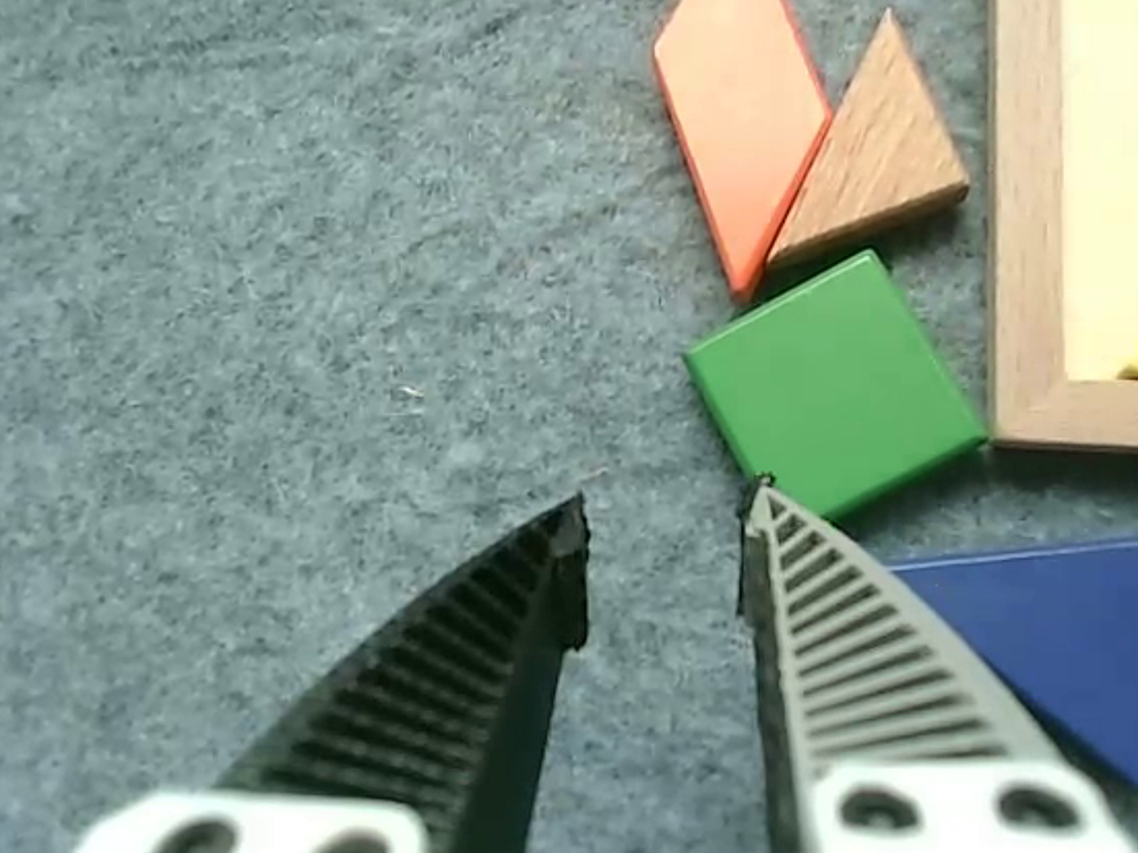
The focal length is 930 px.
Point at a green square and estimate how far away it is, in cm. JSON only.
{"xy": [829, 389], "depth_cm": 14.5}
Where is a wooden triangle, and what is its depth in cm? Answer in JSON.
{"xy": [889, 166], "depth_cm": 15.1}
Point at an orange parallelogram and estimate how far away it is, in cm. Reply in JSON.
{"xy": [746, 100], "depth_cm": 15.8}
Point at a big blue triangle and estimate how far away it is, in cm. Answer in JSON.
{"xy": [1122, 637], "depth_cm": 12.9}
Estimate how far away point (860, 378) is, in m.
0.14
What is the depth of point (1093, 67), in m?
0.15
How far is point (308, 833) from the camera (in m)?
0.07
